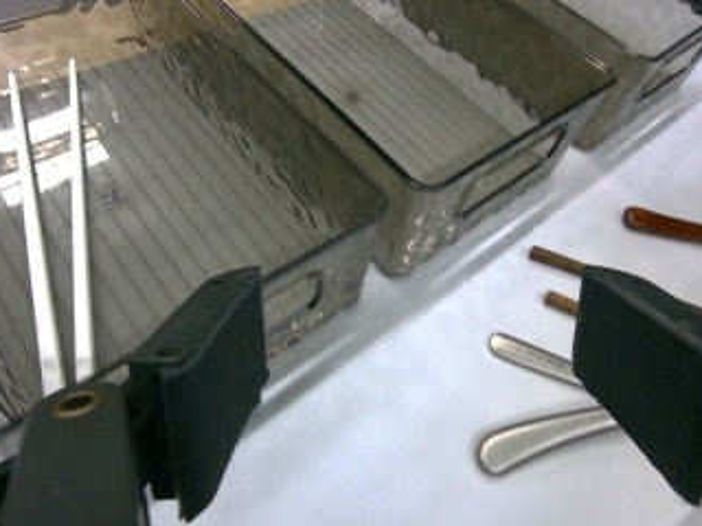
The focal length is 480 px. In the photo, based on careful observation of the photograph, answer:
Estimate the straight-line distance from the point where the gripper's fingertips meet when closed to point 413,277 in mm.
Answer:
149

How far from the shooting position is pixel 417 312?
0.818 feet

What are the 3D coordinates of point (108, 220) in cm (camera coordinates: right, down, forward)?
(-12.7, -2.3, 25.9)

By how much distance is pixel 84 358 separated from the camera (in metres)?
0.213

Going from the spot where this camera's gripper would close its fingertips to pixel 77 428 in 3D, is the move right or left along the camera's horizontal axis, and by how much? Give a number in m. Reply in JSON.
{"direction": "left", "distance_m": 0.052}

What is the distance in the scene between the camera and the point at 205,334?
2.98 inches

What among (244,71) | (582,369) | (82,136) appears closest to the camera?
(582,369)

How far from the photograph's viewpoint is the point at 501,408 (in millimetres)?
226

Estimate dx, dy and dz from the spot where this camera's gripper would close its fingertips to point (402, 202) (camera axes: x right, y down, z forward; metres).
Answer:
(0.005, -0.034, 0.095)

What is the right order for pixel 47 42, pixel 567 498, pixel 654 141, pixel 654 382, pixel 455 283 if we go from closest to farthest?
pixel 654 382 → pixel 567 498 → pixel 455 283 → pixel 47 42 → pixel 654 141

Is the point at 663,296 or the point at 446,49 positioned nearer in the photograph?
the point at 663,296

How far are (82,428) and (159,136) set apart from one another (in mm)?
263

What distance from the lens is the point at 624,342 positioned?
0.084 m

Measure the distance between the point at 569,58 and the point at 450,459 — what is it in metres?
0.231

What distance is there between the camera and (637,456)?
21.9cm

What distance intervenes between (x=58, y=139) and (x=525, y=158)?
268 mm

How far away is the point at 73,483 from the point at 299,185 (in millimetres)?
204

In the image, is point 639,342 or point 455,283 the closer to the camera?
point 639,342

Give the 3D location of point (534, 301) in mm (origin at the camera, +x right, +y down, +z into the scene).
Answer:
(103, 22, 260)

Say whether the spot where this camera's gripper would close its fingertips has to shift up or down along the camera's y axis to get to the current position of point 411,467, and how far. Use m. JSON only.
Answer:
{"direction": "down", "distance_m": 0.083}

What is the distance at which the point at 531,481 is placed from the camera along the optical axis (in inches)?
8.25

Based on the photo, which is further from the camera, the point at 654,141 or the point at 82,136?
the point at 654,141

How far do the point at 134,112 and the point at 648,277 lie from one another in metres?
0.330

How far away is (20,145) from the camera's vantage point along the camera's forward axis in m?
0.276

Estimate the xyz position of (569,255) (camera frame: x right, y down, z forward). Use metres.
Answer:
(0.132, -0.005, 0.280)

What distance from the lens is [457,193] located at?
0.214 meters

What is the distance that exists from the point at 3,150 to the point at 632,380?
32.2 centimetres
